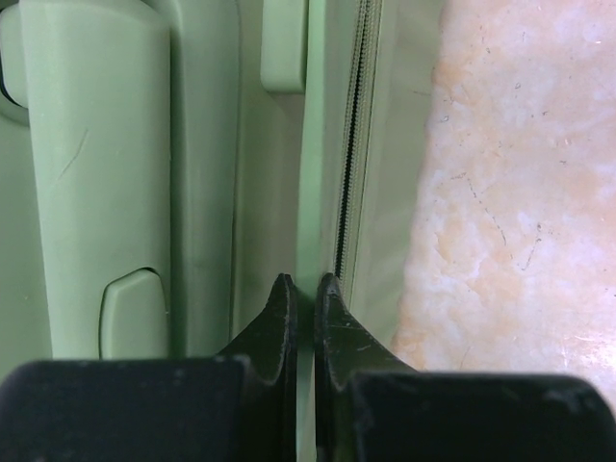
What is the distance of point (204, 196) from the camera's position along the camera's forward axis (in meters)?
0.12

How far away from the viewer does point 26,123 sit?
0.11 m

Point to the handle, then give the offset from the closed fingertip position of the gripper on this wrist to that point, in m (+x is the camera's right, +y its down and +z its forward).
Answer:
(95, 144), offset (-0.050, -0.040, -0.052)

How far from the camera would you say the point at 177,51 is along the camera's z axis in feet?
0.35

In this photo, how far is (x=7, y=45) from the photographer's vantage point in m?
0.10

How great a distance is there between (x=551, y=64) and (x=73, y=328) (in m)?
0.27

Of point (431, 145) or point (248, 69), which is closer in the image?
point (248, 69)

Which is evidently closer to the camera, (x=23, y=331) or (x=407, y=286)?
(x=23, y=331)

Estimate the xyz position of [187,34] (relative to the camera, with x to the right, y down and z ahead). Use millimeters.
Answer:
(-31, -50, 106)

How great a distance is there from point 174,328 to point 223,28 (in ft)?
0.29

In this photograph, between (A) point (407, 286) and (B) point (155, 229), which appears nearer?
(B) point (155, 229)

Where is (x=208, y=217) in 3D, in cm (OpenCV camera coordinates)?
(-3.0, -0.4, 12.4)

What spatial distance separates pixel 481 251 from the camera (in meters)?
0.28

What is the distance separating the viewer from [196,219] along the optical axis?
4.73 inches

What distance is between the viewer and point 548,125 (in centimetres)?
24.2

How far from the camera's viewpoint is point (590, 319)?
248mm

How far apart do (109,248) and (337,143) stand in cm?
8.3

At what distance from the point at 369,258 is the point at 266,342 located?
0.14 meters
